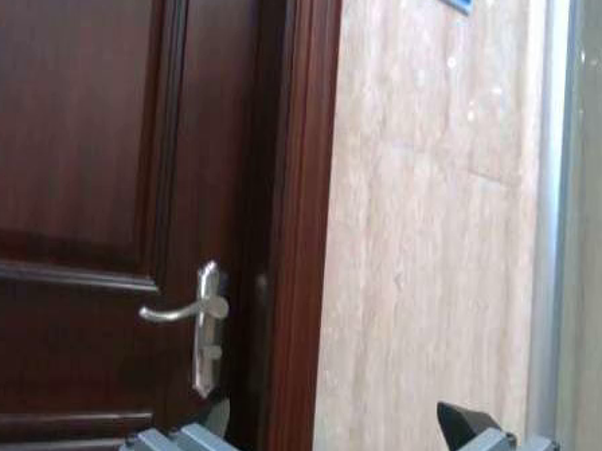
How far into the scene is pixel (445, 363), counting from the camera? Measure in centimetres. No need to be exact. Maybe 71 centimetres.
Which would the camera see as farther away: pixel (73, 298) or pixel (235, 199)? Pixel (235, 199) lies farther out.
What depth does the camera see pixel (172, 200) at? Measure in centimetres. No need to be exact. 61 centimetres, roughly.
